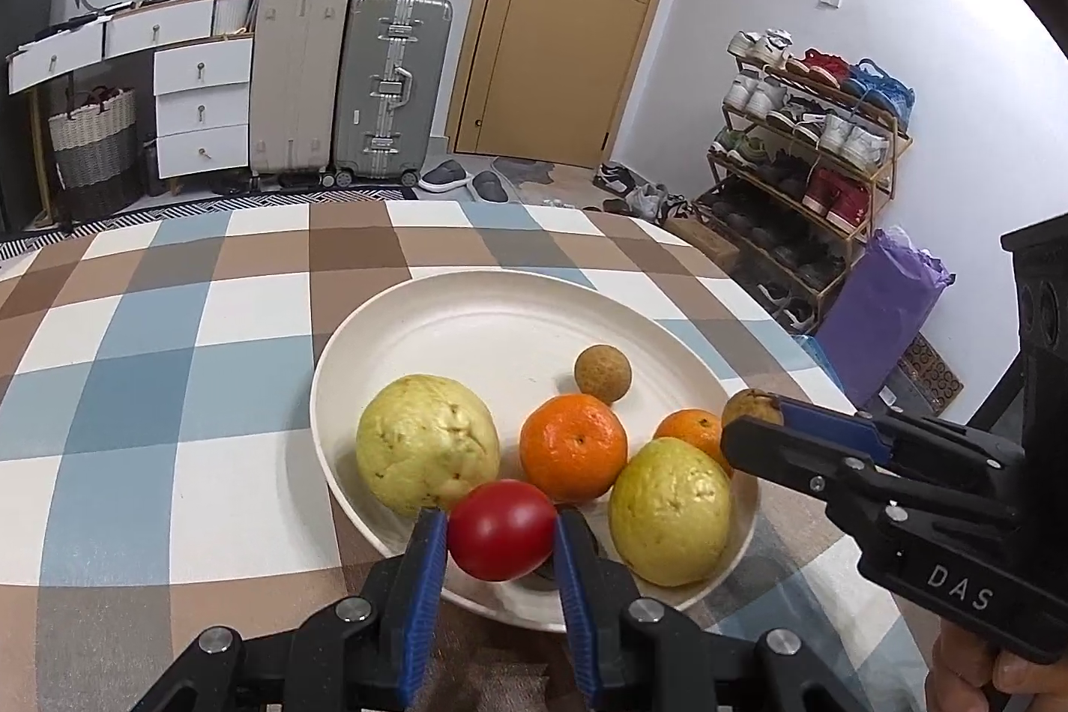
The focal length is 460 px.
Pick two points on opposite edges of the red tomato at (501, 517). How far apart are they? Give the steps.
Physical size ≈ 2.9 cm
Endpoints: (501, 480), (501, 581)
Size in the image = 581 - 480 = 101 px
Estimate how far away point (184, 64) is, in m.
0.90
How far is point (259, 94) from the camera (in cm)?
110.8
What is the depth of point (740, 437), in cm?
14.0
